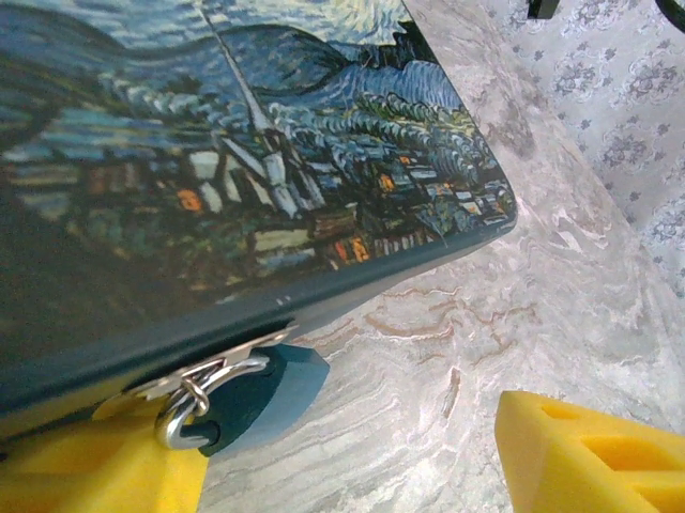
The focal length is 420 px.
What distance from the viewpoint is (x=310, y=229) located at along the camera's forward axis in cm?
5.7

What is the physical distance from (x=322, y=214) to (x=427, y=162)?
34mm

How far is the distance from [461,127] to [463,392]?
0.117 meters

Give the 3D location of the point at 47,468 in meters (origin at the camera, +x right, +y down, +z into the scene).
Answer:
(-0.044, 0.031, 0.061)

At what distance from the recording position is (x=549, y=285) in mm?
281

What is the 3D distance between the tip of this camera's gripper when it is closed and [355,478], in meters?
0.048

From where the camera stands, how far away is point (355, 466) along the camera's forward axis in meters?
0.129

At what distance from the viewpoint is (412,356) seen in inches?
6.58

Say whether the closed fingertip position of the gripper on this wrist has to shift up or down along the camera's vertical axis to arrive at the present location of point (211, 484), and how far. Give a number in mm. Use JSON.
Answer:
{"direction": "down", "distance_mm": 21}

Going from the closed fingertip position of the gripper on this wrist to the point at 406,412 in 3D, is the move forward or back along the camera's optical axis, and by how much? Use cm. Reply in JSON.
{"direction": "forward", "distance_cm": 5.9}

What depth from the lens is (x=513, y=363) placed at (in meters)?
0.211

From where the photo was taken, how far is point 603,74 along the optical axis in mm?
540

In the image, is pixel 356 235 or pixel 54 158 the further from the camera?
pixel 356 235

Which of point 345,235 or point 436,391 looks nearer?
point 345,235

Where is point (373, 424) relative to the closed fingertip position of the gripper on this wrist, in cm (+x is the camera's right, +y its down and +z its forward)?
(0.7, 2.1, 4.8)

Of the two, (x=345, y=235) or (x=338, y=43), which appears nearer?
(x=345, y=235)

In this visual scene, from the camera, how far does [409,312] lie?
17.8 centimetres

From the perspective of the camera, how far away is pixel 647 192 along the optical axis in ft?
1.779

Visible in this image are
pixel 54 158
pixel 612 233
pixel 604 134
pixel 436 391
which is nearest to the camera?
pixel 54 158

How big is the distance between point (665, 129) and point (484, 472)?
0.548 meters

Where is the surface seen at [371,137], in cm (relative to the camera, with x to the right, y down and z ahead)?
(0.4, -2.1, 7.4)

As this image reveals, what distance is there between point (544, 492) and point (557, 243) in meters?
0.291

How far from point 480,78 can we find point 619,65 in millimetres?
267

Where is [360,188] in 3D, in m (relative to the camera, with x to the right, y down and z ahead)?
(0.002, -0.011, 0.066)

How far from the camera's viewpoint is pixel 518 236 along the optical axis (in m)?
0.285

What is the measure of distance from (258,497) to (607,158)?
618 mm

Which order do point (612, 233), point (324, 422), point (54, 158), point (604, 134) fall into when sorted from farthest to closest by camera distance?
1. point (604, 134)
2. point (612, 233)
3. point (324, 422)
4. point (54, 158)
